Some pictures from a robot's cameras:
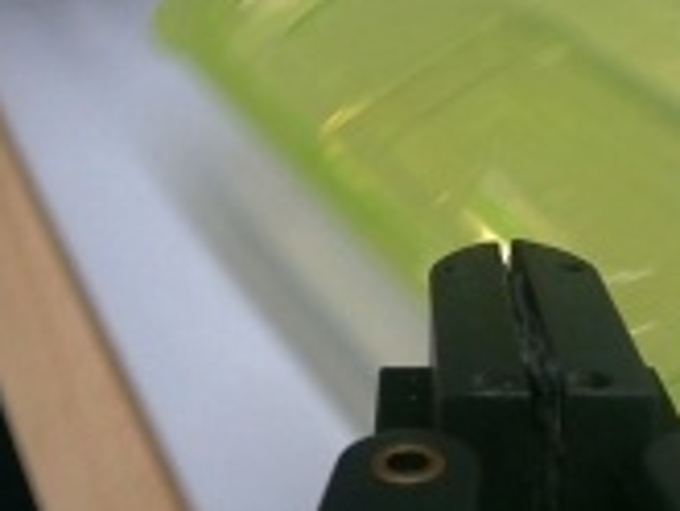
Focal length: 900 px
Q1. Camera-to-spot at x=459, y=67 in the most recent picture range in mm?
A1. 247 mm

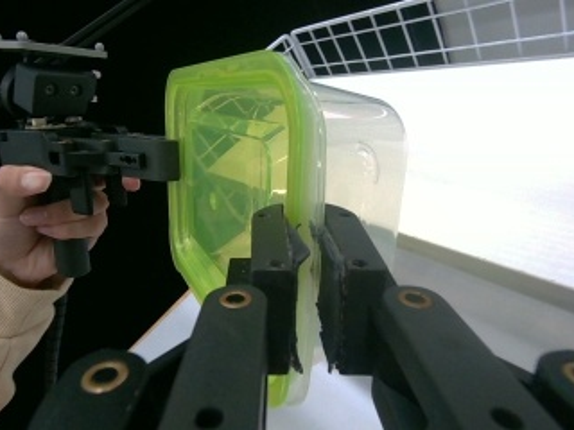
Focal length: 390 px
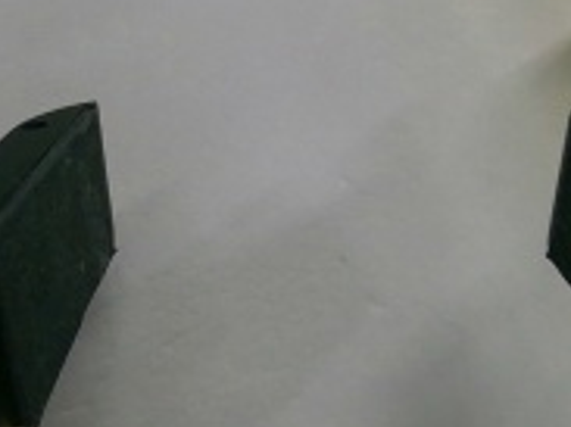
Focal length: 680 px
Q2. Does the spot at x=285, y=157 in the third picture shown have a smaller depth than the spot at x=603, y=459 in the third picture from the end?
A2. No

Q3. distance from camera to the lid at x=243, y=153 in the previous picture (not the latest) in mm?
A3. 197 mm

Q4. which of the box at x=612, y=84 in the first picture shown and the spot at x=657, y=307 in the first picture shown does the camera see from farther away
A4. The box at x=612, y=84 in the first picture shown

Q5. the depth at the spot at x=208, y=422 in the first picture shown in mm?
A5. 203 mm

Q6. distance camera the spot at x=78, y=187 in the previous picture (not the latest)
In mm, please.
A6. 230 mm

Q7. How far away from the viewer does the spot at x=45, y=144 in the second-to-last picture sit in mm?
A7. 218 mm

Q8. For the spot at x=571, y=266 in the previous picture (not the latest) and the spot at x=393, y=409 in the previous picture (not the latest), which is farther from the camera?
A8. The spot at x=571, y=266 in the previous picture (not the latest)

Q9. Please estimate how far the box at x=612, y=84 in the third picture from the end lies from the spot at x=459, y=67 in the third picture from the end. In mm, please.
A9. 42 mm

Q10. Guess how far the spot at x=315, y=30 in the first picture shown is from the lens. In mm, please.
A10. 268 mm

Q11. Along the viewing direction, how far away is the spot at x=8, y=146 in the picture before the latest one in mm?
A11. 234 mm

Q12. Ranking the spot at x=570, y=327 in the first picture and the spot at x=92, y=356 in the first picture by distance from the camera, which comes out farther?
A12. The spot at x=92, y=356 in the first picture

